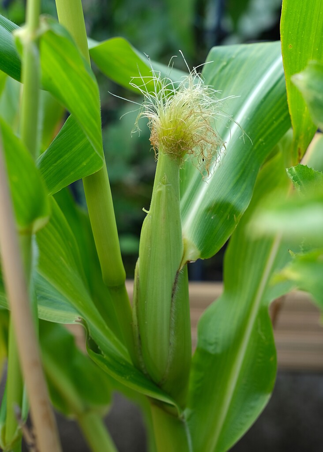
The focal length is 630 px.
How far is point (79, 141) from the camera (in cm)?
50.0
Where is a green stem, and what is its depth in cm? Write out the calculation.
Position in the image: (14, 360)
Edge pixels: (9, 444), (27, 234)
Size in pixels = √((27 - 9)² + (444 - 234)²) = 211 px
Actual size ≈ 14.4 cm
Depth = focal length · actual size / size in pixels = 630 · 14.4 / 211 = 43.0 cm
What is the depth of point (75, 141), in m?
0.501
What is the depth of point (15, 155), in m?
0.387
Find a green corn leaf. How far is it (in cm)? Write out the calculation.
Position in the image: (240, 152)
Edge pixels: (195, 259), (264, 44)
Size in pixels = √((264 - 195)² + (259 - 44)²) = 226 px
Actual size ≈ 21.3 cm
Depth = focal length · actual size / size in pixels = 630 · 21.3 / 226 = 59.4 cm
